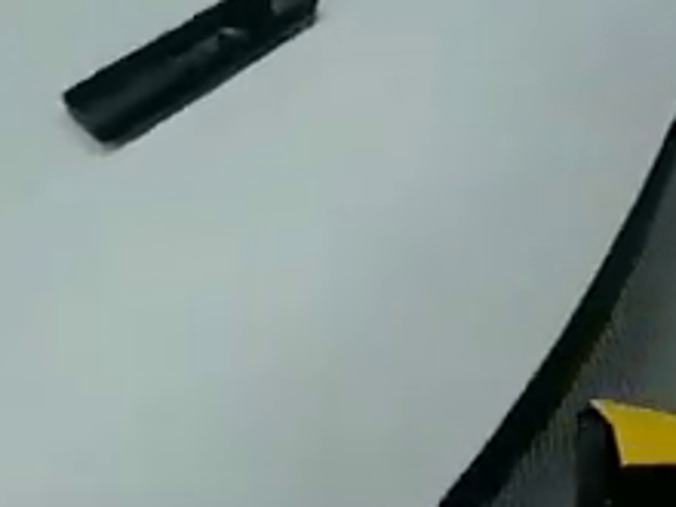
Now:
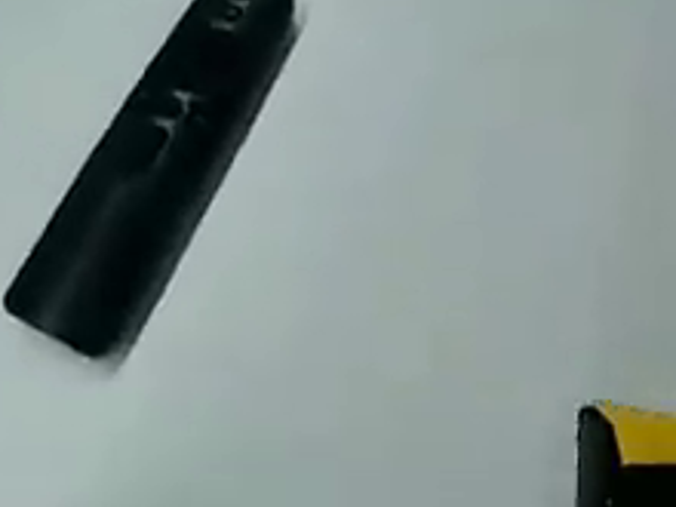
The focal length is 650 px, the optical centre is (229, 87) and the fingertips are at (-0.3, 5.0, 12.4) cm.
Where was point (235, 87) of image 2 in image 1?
[259, 36]
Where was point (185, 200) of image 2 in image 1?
[200, 81]
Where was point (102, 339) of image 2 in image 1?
[114, 132]
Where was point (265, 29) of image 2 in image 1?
[294, 12]
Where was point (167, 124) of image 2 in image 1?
[209, 41]
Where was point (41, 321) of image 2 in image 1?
[82, 114]
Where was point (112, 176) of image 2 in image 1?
[162, 53]
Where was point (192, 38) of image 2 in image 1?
[247, 1]
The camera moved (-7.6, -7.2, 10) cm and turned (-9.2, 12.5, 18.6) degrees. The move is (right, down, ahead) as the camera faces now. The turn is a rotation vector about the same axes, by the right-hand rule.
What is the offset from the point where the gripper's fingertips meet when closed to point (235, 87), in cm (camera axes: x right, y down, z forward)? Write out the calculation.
Same point in image 1: (259, 36)
Lens distortion: small
Corrected for the turn = (259, 36) rotated by (9.2, -12.5, -18.6) degrees = (81, -55)
Disparity in x = 81 - 235 = -154 px
Pixels from centre = 81 - 229 = -148 px
Depth = (focal length * move right - pixels from centre * move ahead) / disparity = (650 * (-7.6) - (-148) * 10) / (-154) = (-4940 - (-1480)) / (-154) = -3460 / (-154) = 22.5 cm
Right of the camera = (x - centre x) * depth / focal length = (235 - 229) * 22.5 / 650 = 0.2 cm
Down from the camera = (y - centre y) * depth / focal length = (87 - 87) * 22.5 / 650 = 0.0 cm
Offset = (right, down, depth) - fingertips = (0.2, 0.0, 22.5) - (-0.3, 5.0, 12.4) = (0.5, -5.0, 10.1) cm
Would closing now pinch that exact spot? no
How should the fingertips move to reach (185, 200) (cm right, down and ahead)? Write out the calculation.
Same point in image 1: (200, 81)
Lens distortion: small
Corrected for the turn = (200, 81) rotated by (9.2, -12.5, -18.6) degrees = (37, 9)
Disparity in y = 9 - 200 = -191 px
Pixels from centre = 9 - 87 = -78 px
Depth = (focal length * move down - pixels from centre * move ahead) / disparity = (650 * (-7.2) - (-78) * 10) / (-191) = (-4680 - (-780)) / (-191) = -3900 / (-191) = 20.4 cm
Right of the camera = (x - centre x) * depth / focal length = (185 - 229) * 20.4 / 650 = -1.4 cm
Down from the camera = (y - centre y) * depth / focal length = (200 - 87) * 20.4 / 650 = 3.5 cm
Offset = (right, down, depth) - fingertips = (-1.4, 3.5, 20.4) - (-0.3, 5.0, 12.4) = (-1.1, -1.5, 8.0) cm
Would closing now pinch that exact spot? no
